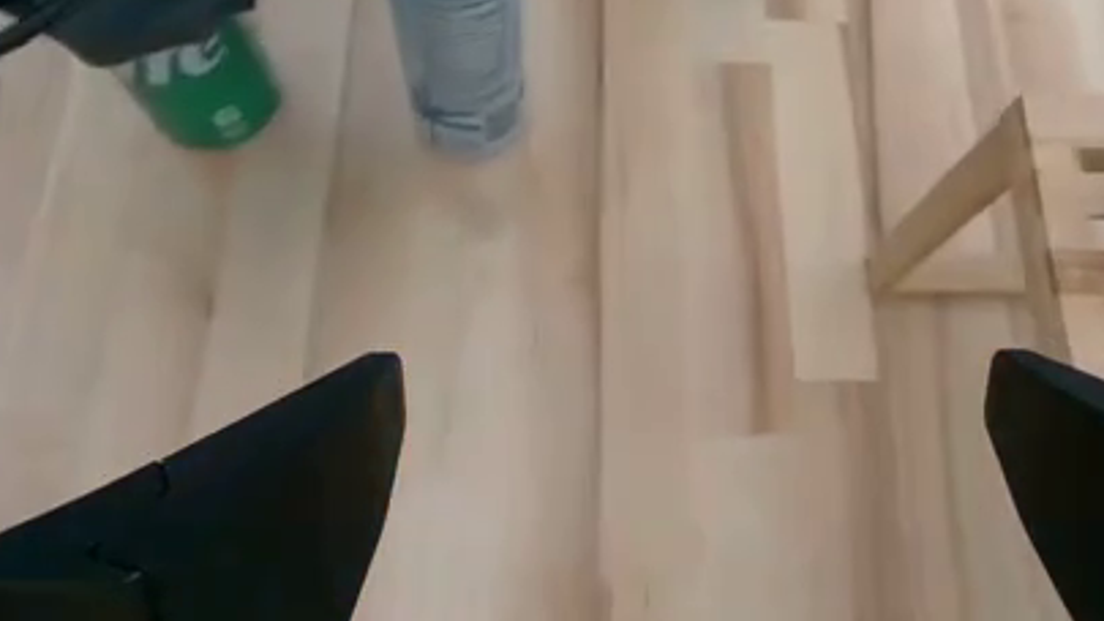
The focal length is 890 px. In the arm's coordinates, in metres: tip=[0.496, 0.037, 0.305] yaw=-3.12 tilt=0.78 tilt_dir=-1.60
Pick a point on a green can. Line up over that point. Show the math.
Green can: pixel (203, 85)
Spot straight below the gripper: (612, 561)
Error right in the picture ≈ -0.186 m
Error up in the picture ≈ 0.191 m
Picture right, in the arm's axes = (cos(yaw), sin(yaw)) = (cos(-3.12), sin(-3.12)) = (-1.000, -0.022)
Picture up, in the arm's axes = (-sin(yaw), cos(yaw)) = (0.022, -1.000)
Move = error right * picture right + error up * picture up = -0.186 * (-1.000, -0.022) + 0.191 * (0.022, -1.000) = (0.190, -0.187) m
New position = tip + move = (0.496, 0.037) + (0.190, -0.187) = (0.686, -0.150) m
Length of the move = sqrt(0.190^2 + (-0.187)^2) = 0.267 m
Lined up to begin with (within 0.02 m)? 0.267 >= 0.02, so no
